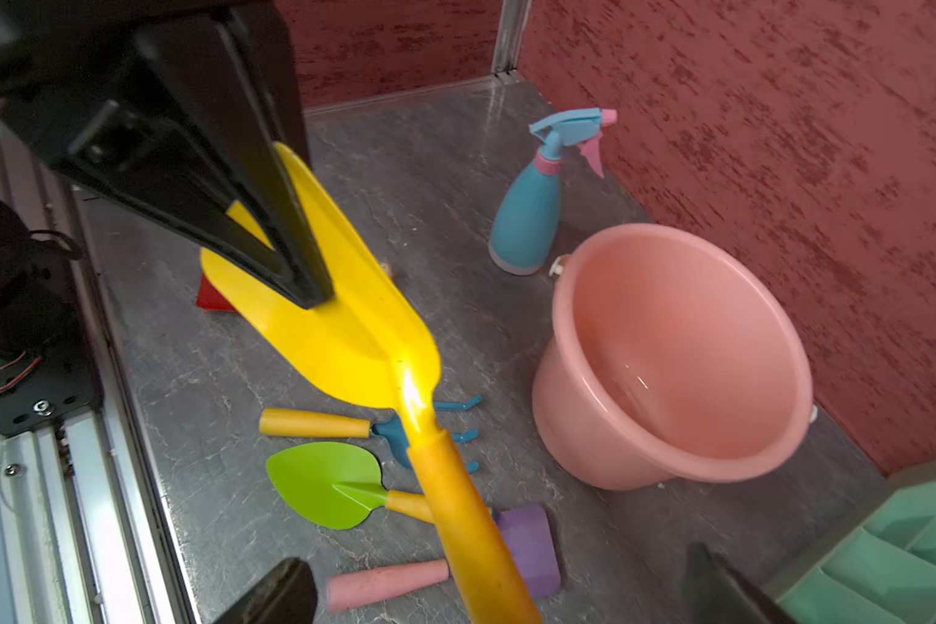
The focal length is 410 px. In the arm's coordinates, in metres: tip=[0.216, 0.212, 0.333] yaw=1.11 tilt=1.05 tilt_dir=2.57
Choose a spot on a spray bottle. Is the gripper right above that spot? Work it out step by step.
Spray bottle: at (525, 226)
Going straight down, the gripper lands at: (463, 599)
Gap right in the image ≈ 0.074 m
Gap up in the image ≈ 0.372 m
Image right, in the arm's axes = (cos(yaw), sin(yaw)) = (cos(1.11), sin(1.11)) = (0.445, 0.896)
Image up, in the arm's axes = (-sin(yaw), cos(yaw)) = (-0.896, 0.445)
Move = gap right * image right + gap up * image up = 0.074 * (0.445, 0.896) + 0.372 * (-0.896, 0.445) = (-0.300, 0.232) m
New position = tip + move = (0.216, 0.212) + (-0.300, 0.232) = (-0.084, 0.444) m
Length of the move = sqrt((-0.300)^2 + 0.232^2) = 0.379 m
Lined up (within 0.02 m)? 0.379 >= 0.02, so no
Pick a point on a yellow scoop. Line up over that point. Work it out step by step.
Yellow scoop: at (357, 344)
Going straight down, the gripper lands at: (463, 599)
Gap right in the image ≈ -0.047 m
Gap up in the image ≈ 0.073 m
Image right, in the arm's axes = (cos(yaw), sin(yaw)) = (cos(1.11), sin(1.11)) = (0.445, 0.896)
Image up, in the arm's axes = (-sin(yaw), cos(yaw)) = (-0.896, 0.445)
Move = gap right * image right + gap up * image up = -0.047 * (0.445, 0.896) + 0.073 * (-0.896, 0.445) = (-0.086, -0.010) m
New position = tip + move = (0.216, 0.212) + (-0.086, -0.010) = (0.130, 0.202) m
Length of the move = sqrt((-0.086)^2 + (-0.010)^2) = 0.087 m
Lined up already (within 0.02 m)? 0.087 >= 0.02, so no
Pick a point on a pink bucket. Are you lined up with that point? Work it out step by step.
Pink bucket: at (672, 377)
Going straight down, the gripper lands at: (463, 599)
Gap right in the image ≈ 0.243 m
Gap up in the image ≈ 0.213 m
Image right, in the arm's axes = (cos(yaw), sin(yaw)) = (cos(1.11), sin(1.11)) = (0.445, 0.896)
Image up, in the arm's axes = (-sin(yaw), cos(yaw)) = (-0.896, 0.445)
Move = gap right * image right + gap up * image up = 0.243 * (0.445, 0.896) + 0.213 * (-0.896, 0.445) = (-0.083, 0.313) m
New position = tip + move = (0.216, 0.212) + (-0.083, 0.313) = (0.133, 0.525) m
Length of the move = sqrt((-0.083)^2 + 0.313^2) = 0.324 m
Lined up (within 0.02 m)? 0.324 >= 0.02, so no
